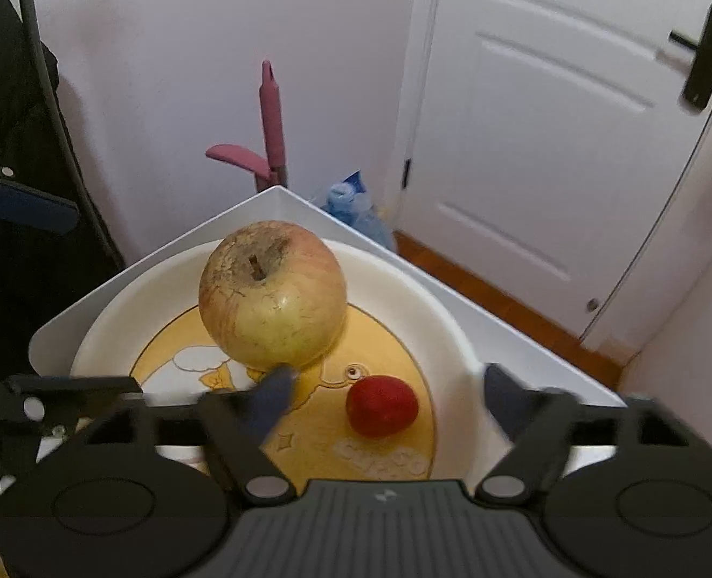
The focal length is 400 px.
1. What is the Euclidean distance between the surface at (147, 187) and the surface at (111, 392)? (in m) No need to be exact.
Approximately 0.66 m.
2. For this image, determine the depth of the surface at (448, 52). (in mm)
Approximately 938 mm.
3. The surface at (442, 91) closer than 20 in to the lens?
No.
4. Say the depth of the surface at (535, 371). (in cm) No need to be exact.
Approximately 20 cm.
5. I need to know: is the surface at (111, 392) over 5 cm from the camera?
Yes.
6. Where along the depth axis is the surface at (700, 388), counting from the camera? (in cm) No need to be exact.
Approximately 54 cm.
